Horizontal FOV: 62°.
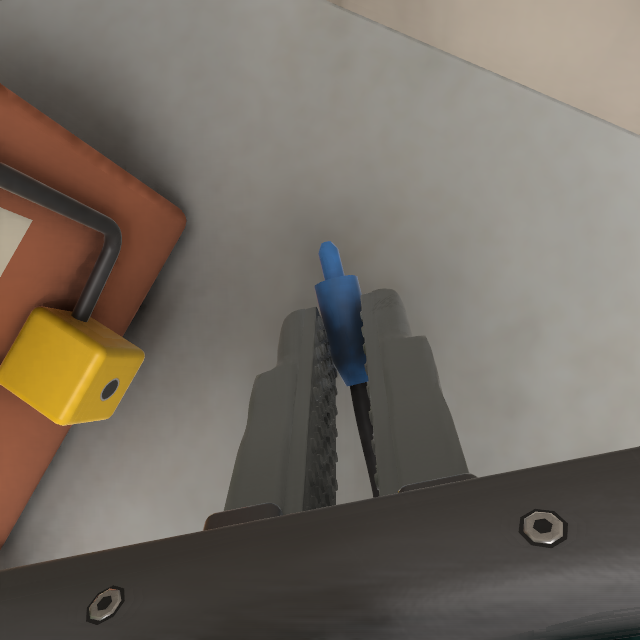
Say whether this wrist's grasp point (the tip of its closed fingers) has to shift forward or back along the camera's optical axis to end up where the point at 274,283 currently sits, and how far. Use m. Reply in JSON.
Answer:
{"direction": "forward", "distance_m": 0.067}

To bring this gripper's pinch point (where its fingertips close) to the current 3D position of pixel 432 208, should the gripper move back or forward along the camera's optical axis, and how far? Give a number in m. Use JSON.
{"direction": "forward", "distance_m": 0.058}

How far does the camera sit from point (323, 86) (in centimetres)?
22.4

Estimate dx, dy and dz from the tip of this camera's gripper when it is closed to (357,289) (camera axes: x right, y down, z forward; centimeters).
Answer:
(0.3, -1.1, -0.2)

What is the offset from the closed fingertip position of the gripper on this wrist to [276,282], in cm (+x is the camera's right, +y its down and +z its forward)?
(-2.6, -1.8, 6.7)

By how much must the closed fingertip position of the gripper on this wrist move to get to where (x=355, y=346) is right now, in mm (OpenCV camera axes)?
(2, 5, -7)

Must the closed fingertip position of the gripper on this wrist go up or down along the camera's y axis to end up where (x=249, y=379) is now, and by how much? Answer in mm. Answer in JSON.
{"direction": "down", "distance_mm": 22}

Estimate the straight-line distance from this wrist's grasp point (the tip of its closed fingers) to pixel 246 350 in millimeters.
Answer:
77

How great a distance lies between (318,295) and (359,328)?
15 mm

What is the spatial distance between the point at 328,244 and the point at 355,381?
1.58 inches

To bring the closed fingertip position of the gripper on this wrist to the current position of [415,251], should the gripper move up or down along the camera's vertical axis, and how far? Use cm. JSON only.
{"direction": "up", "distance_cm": 3.0}

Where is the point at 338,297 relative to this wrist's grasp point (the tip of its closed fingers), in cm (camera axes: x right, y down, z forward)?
(-0.3, -0.9, -0.5)

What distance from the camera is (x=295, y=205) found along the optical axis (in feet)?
0.726

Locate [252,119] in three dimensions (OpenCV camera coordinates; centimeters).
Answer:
(-2.9, -8.6, 22.9)

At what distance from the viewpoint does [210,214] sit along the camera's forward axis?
22.8 cm

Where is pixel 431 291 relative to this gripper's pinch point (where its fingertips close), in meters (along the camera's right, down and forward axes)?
(0.036, -0.014, 0.055)

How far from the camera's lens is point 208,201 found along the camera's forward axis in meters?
0.228

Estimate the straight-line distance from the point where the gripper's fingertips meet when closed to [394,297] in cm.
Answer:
2.0

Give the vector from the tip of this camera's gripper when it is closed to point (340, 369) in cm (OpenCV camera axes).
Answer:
(-0.2, 1.1, -0.4)
